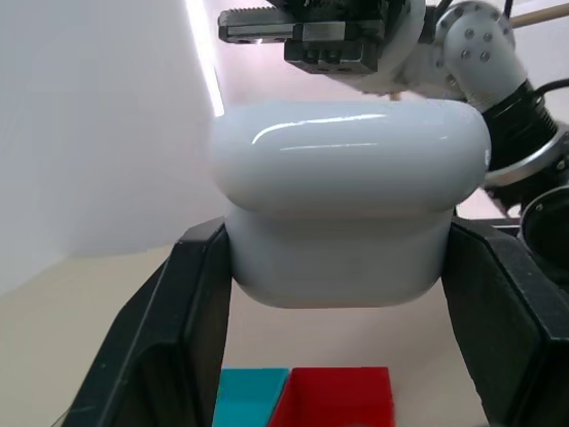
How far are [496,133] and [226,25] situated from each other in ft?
0.675

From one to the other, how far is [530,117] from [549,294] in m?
0.251

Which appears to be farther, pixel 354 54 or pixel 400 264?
pixel 354 54

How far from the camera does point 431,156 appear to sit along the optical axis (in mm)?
69

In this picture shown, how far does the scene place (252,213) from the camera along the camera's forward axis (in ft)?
0.265

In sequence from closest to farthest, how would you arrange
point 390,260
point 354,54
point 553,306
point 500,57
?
point 553,306, point 390,260, point 354,54, point 500,57

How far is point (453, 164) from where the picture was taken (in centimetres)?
6.9

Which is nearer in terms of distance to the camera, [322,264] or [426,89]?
[322,264]

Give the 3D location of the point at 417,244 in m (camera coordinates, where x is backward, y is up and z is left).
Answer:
(-0.083, -0.006, -0.027)

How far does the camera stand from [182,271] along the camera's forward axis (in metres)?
0.073

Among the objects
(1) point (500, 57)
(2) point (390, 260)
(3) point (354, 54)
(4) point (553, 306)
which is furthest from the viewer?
(1) point (500, 57)

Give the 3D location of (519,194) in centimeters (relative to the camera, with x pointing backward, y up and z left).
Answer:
(-29.5, 1.4, -17.5)

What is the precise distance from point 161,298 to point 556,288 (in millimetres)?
65

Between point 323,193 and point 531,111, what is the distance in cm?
26.0

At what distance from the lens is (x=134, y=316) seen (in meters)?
0.065

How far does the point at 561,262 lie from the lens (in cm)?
28.1

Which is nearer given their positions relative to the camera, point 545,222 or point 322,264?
point 322,264

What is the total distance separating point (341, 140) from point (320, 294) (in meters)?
0.038

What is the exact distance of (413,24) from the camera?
21.0 centimetres

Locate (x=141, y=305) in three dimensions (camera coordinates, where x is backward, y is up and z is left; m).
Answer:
(-0.066, -0.015, 0.023)

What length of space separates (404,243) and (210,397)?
0.048 meters

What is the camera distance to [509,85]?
0.854 feet

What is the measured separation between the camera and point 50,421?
351 millimetres
